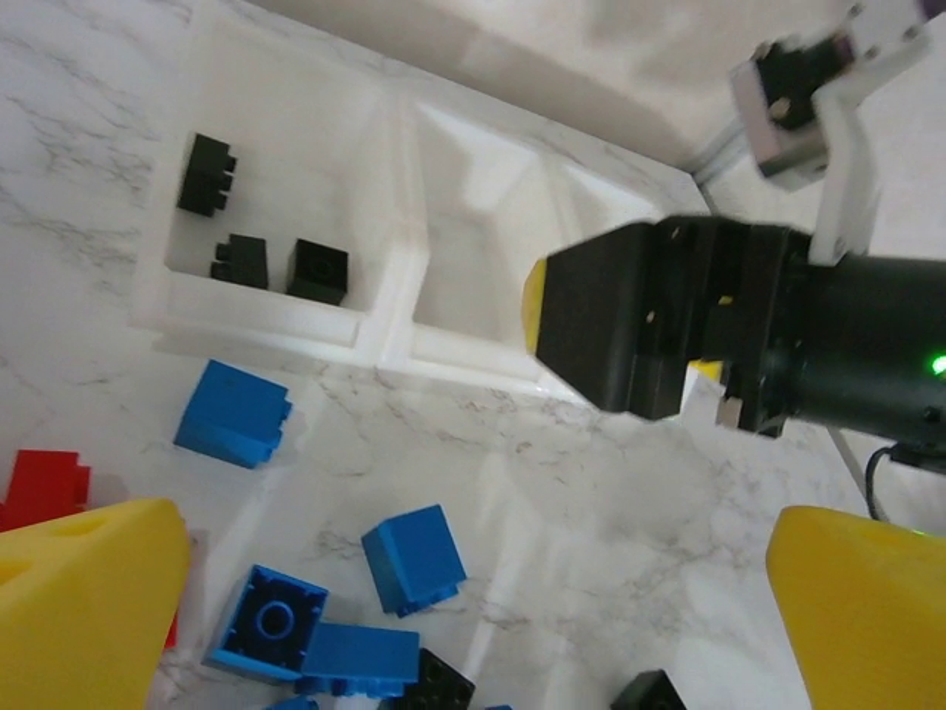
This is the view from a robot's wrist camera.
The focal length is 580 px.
[INFO] nearest to cam (the small black block located at [317, 265]|the blue brick located at [263, 635]): The blue brick
[INFO] the blue lego located at [238, 410] z-depth: 10 inches
